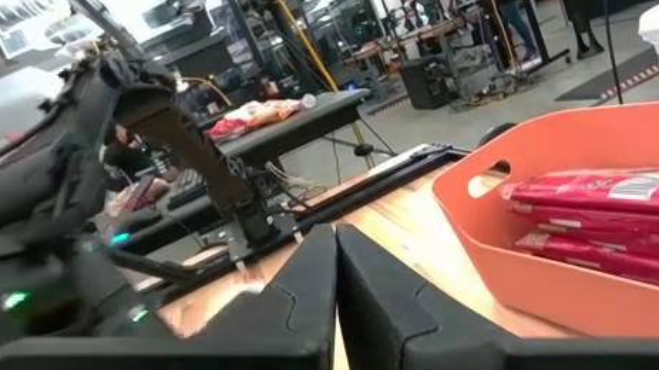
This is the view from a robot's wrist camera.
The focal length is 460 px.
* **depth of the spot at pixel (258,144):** 105 centimeters
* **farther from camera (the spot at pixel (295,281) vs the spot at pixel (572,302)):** the spot at pixel (572,302)
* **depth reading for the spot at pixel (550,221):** 41 centimeters
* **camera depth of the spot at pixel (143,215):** 106 centimeters
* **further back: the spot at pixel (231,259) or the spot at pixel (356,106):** the spot at pixel (356,106)
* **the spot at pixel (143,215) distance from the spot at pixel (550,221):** 91 centimeters
